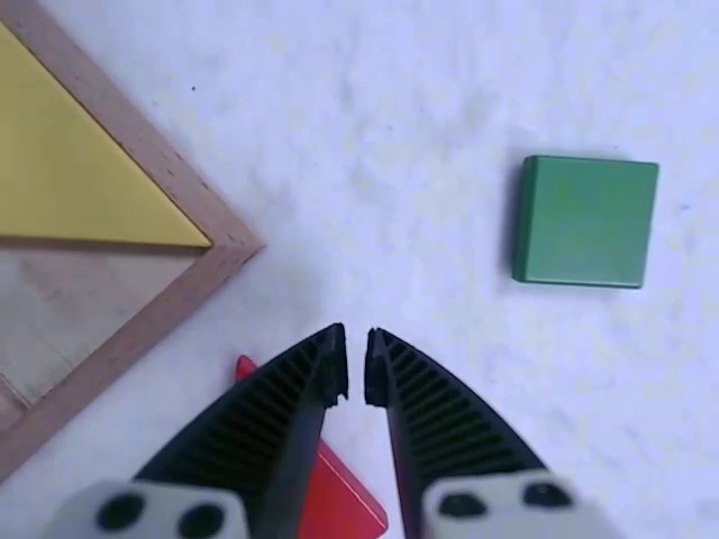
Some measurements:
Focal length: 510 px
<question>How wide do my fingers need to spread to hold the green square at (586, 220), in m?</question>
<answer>0.035 m</answer>
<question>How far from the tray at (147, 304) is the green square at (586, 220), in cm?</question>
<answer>12.4 cm</answer>
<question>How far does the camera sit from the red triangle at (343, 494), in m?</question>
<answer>0.150 m</answer>
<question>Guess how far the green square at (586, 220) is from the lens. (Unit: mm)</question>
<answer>138 mm</answer>
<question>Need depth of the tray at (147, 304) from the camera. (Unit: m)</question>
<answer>0.143 m</answer>
